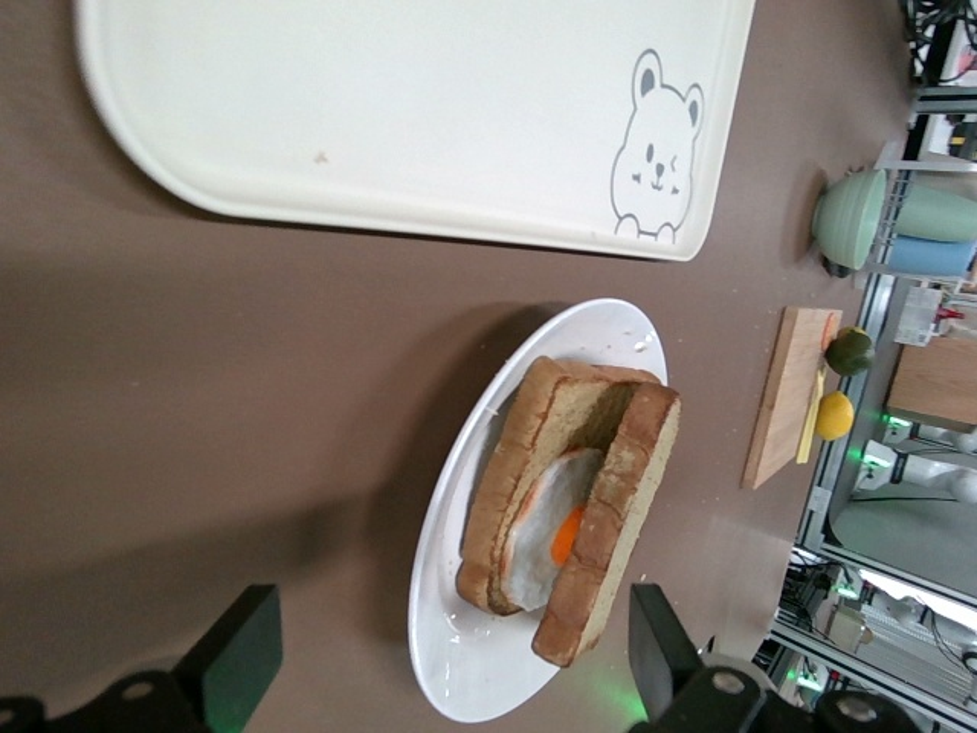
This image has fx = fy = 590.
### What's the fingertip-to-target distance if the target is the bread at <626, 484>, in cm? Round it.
12 centimeters

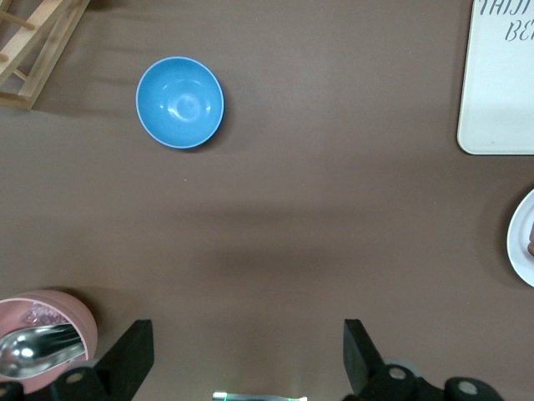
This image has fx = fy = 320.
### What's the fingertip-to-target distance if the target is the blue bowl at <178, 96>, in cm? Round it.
45 centimeters

